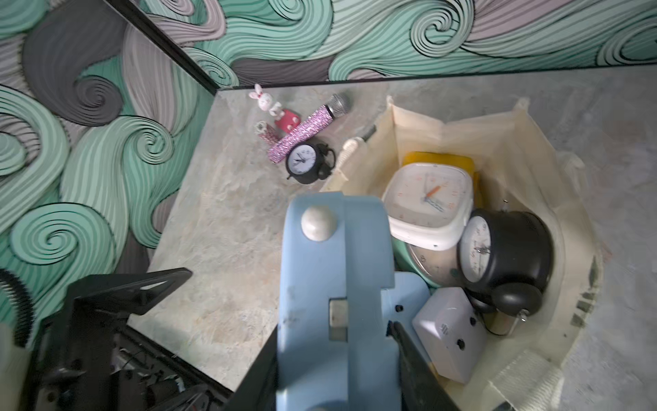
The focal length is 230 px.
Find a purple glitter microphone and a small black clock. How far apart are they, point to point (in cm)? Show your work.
Purple glitter microphone: pixel (336, 107), depth ≈ 55.2 cm
Small black clock: pixel (306, 164), depth ≈ 53.3 cm
Difference across the image ≈ 14.7 cm
Depth difference = 55.2 − 53.3 = 1.9 cm
Straight-line distance = √(difference across the image² + depth difference²) = √(14.7² + 1.9²) = 14.8 cm
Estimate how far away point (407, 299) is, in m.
0.253
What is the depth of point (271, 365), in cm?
7.2
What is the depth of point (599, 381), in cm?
31.0
